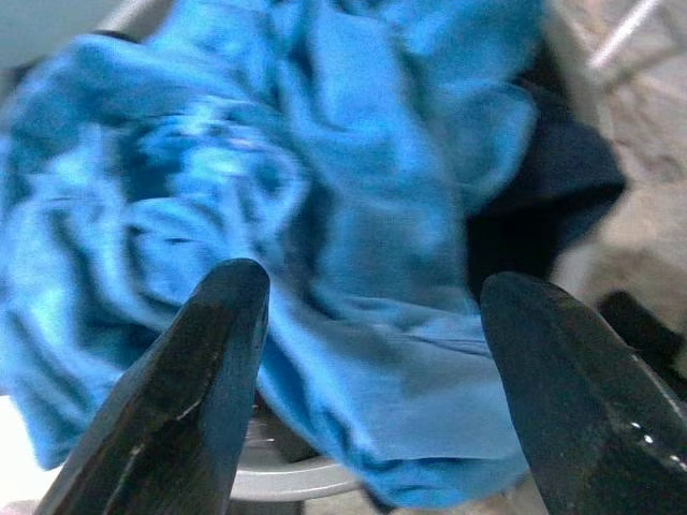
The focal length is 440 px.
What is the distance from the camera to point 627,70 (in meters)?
0.779

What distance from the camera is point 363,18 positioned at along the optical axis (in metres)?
0.159

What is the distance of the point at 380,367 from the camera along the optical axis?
0.123m

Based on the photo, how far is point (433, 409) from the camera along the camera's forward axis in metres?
0.123

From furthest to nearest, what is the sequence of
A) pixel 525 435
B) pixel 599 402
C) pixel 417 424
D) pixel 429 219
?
pixel 429 219 > pixel 417 424 > pixel 525 435 > pixel 599 402

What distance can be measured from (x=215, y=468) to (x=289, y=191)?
0.346ft

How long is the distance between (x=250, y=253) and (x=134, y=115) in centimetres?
9.2

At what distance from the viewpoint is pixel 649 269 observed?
70.2 centimetres

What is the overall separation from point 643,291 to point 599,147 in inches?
25.76

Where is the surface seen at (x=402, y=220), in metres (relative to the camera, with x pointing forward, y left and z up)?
(0.151, -0.019, 0.014)

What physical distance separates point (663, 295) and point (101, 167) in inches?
31.38

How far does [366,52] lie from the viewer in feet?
0.507

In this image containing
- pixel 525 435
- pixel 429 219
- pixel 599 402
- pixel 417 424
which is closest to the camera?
pixel 599 402

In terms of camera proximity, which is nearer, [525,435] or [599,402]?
[599,402]

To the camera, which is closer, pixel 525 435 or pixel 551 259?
pixel 525 435

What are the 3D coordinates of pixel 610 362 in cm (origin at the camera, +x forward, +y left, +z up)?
(6.5, -3.9, -1.5)

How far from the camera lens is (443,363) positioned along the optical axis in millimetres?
128

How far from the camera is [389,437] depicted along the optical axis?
122 mm

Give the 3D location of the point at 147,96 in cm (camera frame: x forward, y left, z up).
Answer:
(18.3, 8.5, 6.9)

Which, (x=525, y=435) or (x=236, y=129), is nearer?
(x=525, y=435)

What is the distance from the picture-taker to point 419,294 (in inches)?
5.85
